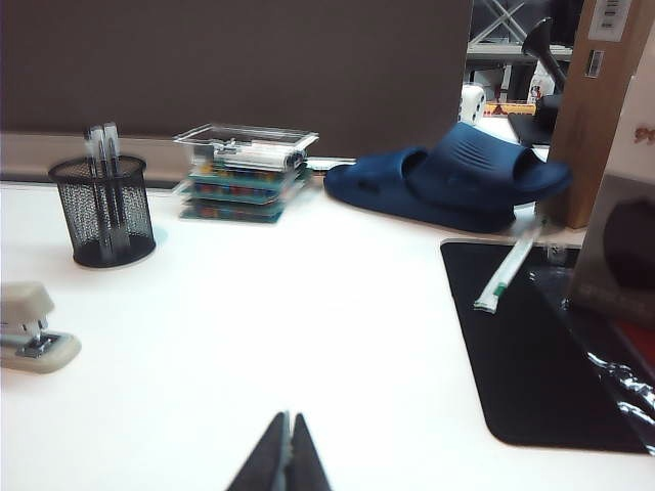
Sanity check: how long is the pen cup @ (105,204) really in inches? Just the number.

4.5

Q: distance between the stapler @ (35,350) and the pen cup @ (105,204) in inches? Just the number.

6.4

